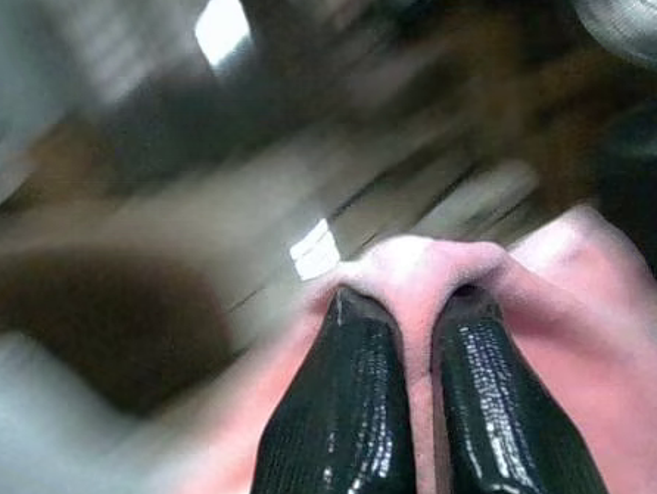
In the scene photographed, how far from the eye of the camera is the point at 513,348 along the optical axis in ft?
0.244

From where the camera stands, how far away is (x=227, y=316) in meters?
0.910

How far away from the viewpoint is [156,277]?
2.864 ft

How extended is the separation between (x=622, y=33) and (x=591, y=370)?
1.252 meters

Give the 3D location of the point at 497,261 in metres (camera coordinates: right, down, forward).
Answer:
(0.030, 0.003, 0.106)

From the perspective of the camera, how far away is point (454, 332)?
0.253 ft

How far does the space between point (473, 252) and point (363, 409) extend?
0.046 meters

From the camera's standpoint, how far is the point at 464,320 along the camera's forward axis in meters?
0.079

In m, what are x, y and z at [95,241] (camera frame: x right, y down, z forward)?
(-0.329, -0.008, 0.866)

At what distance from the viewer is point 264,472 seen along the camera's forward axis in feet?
0.206

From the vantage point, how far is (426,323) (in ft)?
0.269

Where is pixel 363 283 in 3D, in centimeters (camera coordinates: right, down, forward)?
(0.5, 0.6, 9.0)

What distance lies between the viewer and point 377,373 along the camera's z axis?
0.069 metres

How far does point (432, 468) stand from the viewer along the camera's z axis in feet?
0.229

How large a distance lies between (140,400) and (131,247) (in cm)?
22.0

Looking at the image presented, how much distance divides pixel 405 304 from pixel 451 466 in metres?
0.027
